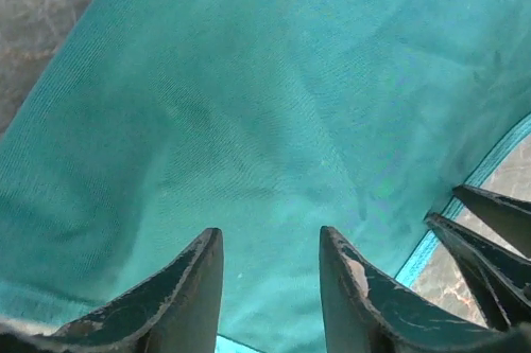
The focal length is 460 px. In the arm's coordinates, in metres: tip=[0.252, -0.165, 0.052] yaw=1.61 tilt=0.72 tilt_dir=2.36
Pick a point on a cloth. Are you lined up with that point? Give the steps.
Cloth: pixel (300, 76)
Where the gripper would land if lowered straight down: (209, 187)
Gap right in the image ≈ 0.043 m
Gap up in the image ≈ 0.039 m
Image right, in the arm's axes = (cos(yaw), sin(yaw)) = (cos(1.61), sin(1.61)) = (-0.039, 0.999)
Image up, in the arm's axes = (-sin(yaw), cos(yaw)) = (-0.999, -0.039)
Move = gap right × image right + gap up × image up = 0.043 × (-0.039, 0.999) + 0.039 × (-0.999, -0.039) = (-0.041, 0.041) m
Goal = tip + move = (0.252, -0.165) + (-0.041, 0.041) = (0.211, -0.124) m
Length of the move = √((-0.041)² + 0.041²) = 0.058 m
Lined up (within 0.02 m)? 0.058 ≥ 0.02, so no
